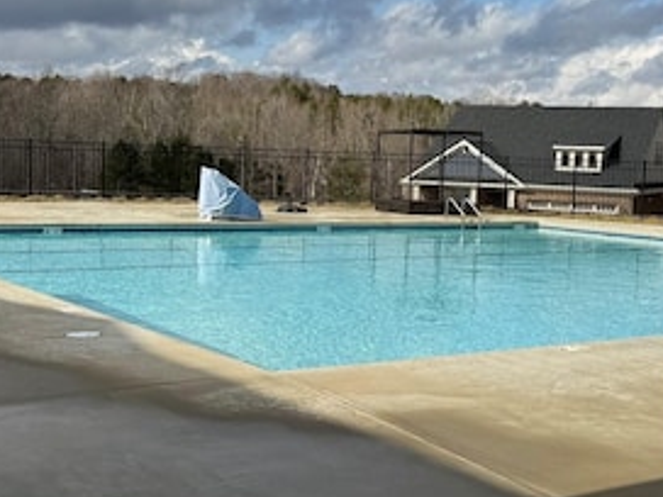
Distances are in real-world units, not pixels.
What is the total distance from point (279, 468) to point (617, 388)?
2.38 m

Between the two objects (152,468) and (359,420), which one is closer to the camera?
(152,468)

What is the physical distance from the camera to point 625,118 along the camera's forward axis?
1547 inches

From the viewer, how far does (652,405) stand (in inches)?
195

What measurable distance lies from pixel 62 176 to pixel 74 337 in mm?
20949

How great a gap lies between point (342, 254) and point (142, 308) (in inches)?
230

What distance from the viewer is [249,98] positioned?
3911 centimetres

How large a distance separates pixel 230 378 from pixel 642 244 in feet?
50.6

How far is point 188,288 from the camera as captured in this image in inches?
457

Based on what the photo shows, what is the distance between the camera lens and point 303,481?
355 cm

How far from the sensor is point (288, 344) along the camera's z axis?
8.57 metres

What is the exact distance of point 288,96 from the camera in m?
41.2

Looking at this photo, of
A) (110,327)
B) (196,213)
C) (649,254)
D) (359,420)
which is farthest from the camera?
(196,213)

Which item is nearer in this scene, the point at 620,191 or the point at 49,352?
the point at 49,352

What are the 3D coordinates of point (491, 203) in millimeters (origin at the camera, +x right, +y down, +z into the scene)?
(5985, -1683, 36792)

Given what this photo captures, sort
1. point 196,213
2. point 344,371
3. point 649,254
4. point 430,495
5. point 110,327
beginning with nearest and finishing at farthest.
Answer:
point 430,495 < point 344,371 < point 110,327 < point 649,254 < point 196,213

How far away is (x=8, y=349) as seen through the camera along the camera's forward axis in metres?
5.92

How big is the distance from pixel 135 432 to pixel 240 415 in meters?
0.53

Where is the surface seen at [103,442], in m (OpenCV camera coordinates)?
(-0.92, 0.78, 3.98)

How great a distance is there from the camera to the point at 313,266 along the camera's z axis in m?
14.0

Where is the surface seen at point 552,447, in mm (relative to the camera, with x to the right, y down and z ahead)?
(927, 835, 4116)

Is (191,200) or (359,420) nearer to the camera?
(359,420)

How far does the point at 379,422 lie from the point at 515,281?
933 centimetres
